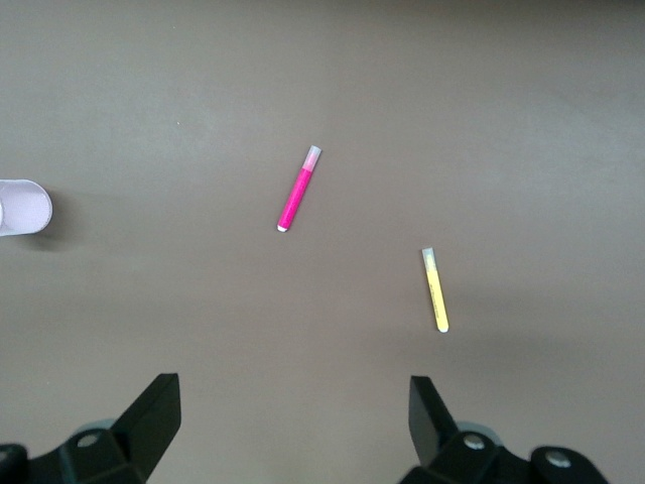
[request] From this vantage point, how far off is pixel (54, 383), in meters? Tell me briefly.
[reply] Its depth is about 0.629 m.
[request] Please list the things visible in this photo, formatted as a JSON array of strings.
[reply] ["pink marker", "yellow marker", "white cup-like object", "black gripper jaws", "grey surface"]
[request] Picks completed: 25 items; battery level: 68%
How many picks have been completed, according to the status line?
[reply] According to the status line, 25 items have been picked.
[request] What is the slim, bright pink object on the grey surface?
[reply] It appears to be a marker pen.
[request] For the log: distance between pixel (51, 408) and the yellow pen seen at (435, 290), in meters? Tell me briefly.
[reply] Close to 0.650 m.
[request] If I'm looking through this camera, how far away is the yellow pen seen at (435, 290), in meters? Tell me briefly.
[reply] It's roughly 0.588 m from the lens.
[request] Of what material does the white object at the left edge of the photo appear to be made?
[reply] It appears to be made of plastic.
